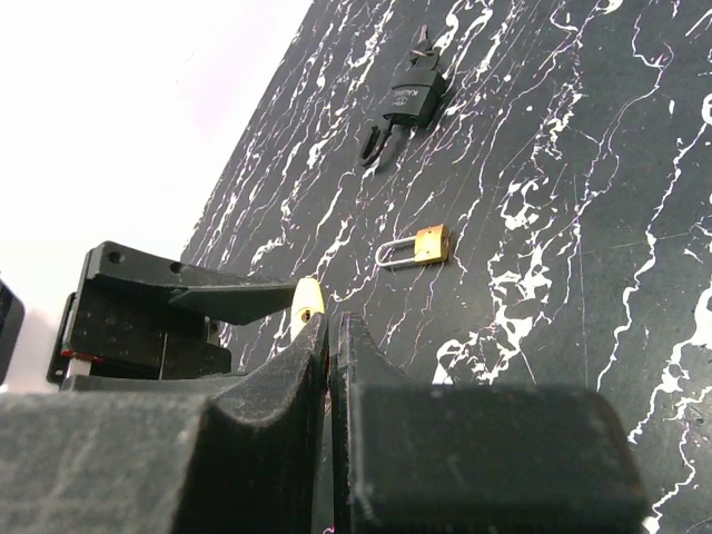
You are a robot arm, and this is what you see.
the surface at (x=631, y=421) distance from lens = 3.3 cm
the surface at (x=586, y=140) distance from lens = 30.9 cm
the surface at (x=448, y=279) distance from lens = 34.5 cm
the surface at (x=184, y=363) distance from lens = 26.0 cm
the surface at (x=428, y=162) distance from lens = 41.3 cm
the surface at (x=264, y=37) distance from lens = 76.1 cm
point-to-point distance the surface at (x=586, y=140)–the surface at (x=184, y=363) = 30.9 cm
range the surface at (x=264, y=37) to the surface at (x=631, y=421) = 86.1 cm
